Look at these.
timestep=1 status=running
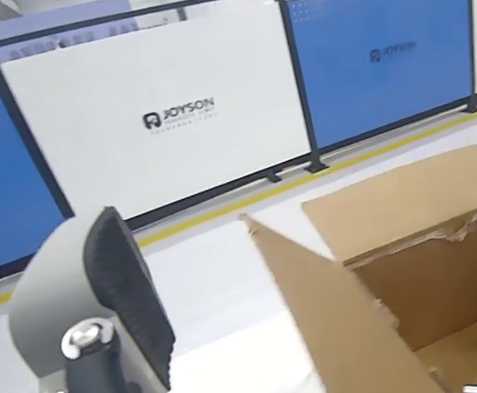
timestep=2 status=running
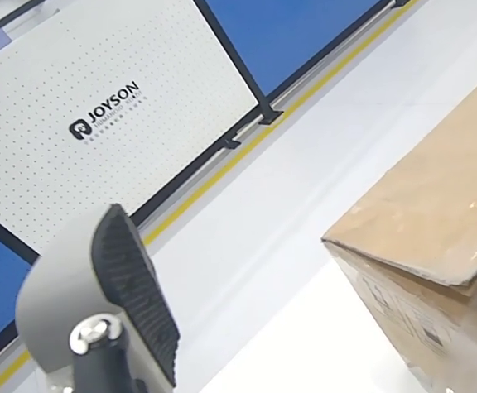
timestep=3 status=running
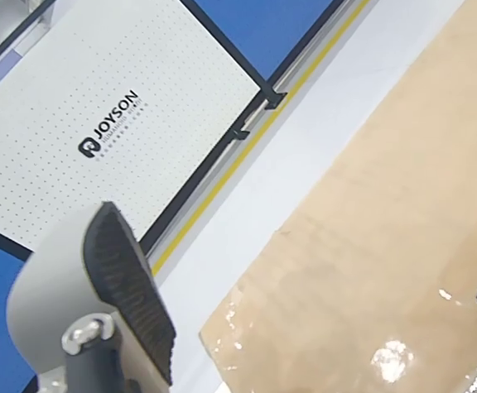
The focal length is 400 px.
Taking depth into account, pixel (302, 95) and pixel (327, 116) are 0.39 m apart.
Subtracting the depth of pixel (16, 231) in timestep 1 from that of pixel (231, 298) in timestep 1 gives -0.60 m.
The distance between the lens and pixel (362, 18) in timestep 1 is 2.37 m.
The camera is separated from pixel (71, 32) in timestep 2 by 1.95 m.
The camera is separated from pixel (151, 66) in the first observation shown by 2.16 m.
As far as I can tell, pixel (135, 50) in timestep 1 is 2.13 m from the camera.
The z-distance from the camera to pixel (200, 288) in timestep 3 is 1.72 m.
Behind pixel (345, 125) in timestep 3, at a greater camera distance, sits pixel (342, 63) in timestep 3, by 0.39 m.
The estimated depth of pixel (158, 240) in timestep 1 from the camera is 2.27 m.
